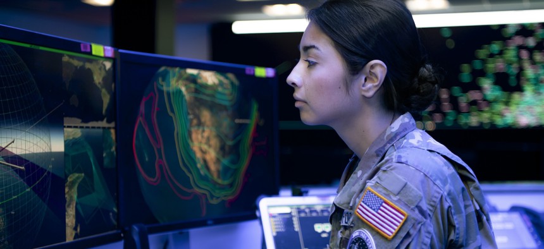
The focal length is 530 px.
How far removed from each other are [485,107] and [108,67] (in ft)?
8.53

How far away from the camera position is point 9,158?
1062 millimetres

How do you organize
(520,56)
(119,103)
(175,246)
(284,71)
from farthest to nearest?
1. (284,71)
2. (520,56)
3. (175,246)
4. (119,103)

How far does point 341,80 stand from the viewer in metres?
1.02

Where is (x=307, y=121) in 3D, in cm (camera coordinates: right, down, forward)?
(7, -1, 107)

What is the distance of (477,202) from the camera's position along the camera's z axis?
95cm

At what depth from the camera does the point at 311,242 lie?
1.52m

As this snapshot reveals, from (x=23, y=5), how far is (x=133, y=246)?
2.62 meters

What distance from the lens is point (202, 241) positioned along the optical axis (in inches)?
70.3

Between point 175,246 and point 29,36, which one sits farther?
point 175,246

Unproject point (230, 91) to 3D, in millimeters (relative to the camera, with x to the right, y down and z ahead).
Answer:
(-134, -105, 1708)

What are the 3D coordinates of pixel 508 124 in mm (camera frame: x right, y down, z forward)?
(1466, -2, 3277)

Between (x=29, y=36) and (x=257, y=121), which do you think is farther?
(x=257, y=121)

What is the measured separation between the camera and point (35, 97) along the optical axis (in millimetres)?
1135

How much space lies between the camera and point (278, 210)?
61.1 inches

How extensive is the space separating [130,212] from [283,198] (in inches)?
17.5

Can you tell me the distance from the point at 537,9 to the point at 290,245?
108 inches

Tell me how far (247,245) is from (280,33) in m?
2.56

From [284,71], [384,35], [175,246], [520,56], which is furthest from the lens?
[284,71]

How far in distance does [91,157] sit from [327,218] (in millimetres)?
699

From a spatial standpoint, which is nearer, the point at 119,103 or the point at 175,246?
the point at 119,103

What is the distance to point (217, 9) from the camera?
4.40m

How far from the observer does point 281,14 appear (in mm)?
4309
